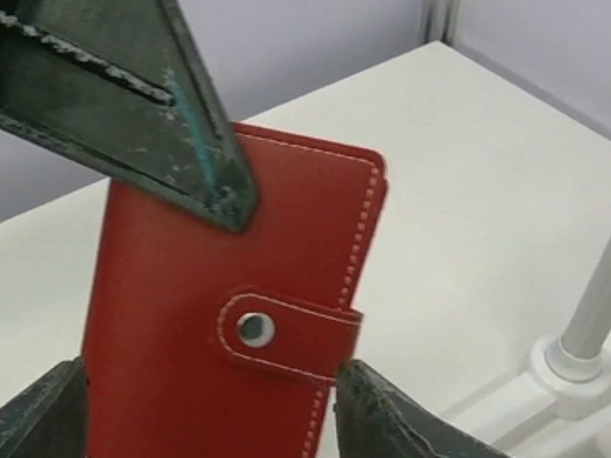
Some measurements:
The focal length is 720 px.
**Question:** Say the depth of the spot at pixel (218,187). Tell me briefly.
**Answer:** Approximately 18.5 centimetres.

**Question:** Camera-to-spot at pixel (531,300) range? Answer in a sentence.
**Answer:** Its depth is about 58.3 centimetres.

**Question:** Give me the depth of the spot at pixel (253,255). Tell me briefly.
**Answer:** Roughly 19.1 centimetres.

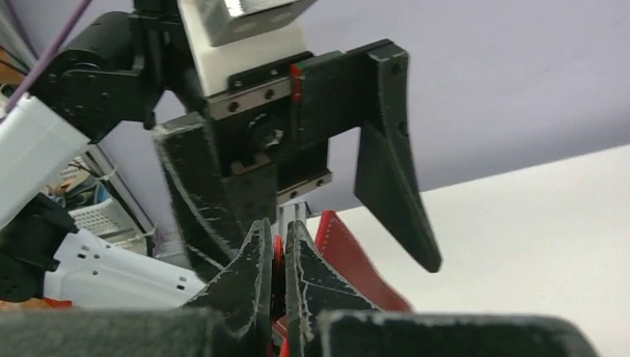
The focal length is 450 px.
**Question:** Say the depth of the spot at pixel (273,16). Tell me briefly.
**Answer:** Approximately 18.4 centimetres.

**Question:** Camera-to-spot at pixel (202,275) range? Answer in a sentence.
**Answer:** Its depth is about 24.5 centimetres.

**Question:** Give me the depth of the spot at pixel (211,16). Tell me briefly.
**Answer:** Roughly 18.1 centimetres.

